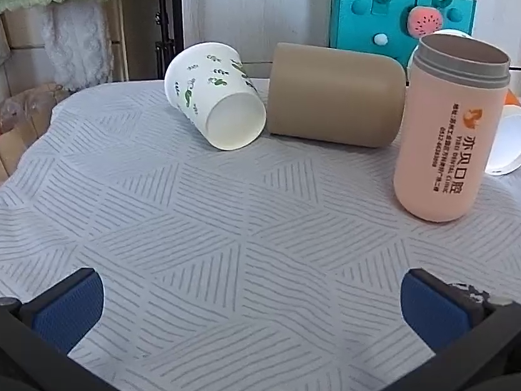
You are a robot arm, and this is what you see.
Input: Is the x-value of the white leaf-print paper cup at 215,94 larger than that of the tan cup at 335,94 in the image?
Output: No.
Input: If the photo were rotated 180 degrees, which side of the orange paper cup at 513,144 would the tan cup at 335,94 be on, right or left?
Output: Right.
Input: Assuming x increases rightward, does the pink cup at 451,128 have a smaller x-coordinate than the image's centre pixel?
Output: No.
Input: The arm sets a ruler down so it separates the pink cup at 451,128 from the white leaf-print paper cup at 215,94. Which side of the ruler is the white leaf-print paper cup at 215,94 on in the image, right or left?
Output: Left.
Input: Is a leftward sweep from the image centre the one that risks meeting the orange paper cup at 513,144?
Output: No.
